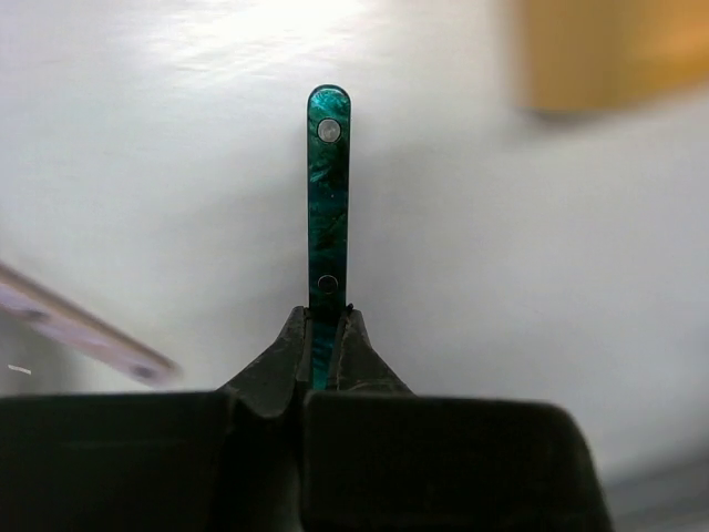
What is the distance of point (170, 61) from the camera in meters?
0.15

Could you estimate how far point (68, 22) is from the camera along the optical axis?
14.5 centimetres

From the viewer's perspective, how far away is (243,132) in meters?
0.16

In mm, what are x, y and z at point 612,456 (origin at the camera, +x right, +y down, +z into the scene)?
(144, 101, 233)

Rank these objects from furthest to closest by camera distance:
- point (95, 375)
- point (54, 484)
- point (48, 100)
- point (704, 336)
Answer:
point (704, 336) > point (95, 375) > point (48, 100) > point (54, 484)

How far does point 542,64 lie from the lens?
15.8 centimetres

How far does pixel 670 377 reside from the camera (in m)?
0.22

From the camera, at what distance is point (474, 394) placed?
0.21 m

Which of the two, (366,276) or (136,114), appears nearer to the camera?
(136,114)

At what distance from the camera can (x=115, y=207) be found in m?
0.17

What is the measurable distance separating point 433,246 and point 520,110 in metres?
0.06

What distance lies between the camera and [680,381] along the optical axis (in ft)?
0.72

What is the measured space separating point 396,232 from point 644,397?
161 mm

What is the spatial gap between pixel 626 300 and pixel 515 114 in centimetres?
10.4

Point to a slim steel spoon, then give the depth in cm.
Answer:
(328, 201), 12.8 cm

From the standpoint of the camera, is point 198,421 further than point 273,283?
No

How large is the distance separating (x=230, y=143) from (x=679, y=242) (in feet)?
0.65

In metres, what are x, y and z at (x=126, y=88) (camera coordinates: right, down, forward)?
(-0.078, -0.065, 0.153)
